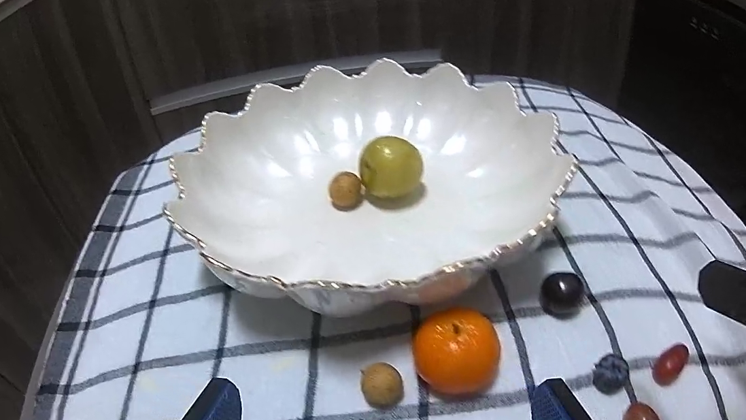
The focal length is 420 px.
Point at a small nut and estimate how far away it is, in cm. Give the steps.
Position in the image: (381, 383)
Edge pixels: (374, 363), (389, 406)
Span in the image = √((389 − 374)² + (406 − 363)²) = 46 px
Physical span ≈ 2.4 cm
Distance = focal length × physical span / span in the image = 420 × 2.4 / 46 = 21.9 cm
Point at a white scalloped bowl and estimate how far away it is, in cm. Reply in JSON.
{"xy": [253, 205], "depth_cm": 32.0}
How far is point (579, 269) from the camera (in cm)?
26.9
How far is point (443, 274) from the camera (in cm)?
18.8
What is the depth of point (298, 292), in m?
0.19
